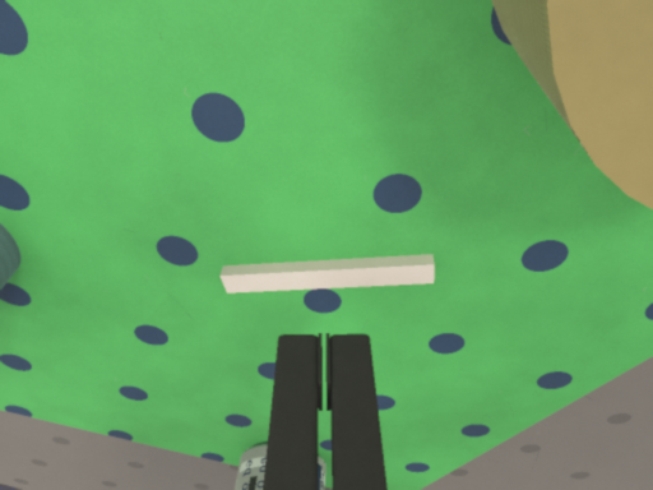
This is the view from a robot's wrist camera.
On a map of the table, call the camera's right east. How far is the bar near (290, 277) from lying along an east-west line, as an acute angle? 8 deg
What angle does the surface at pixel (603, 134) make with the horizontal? 0 deg
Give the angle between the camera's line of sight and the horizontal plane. 47 deg
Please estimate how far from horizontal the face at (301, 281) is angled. 0 deg
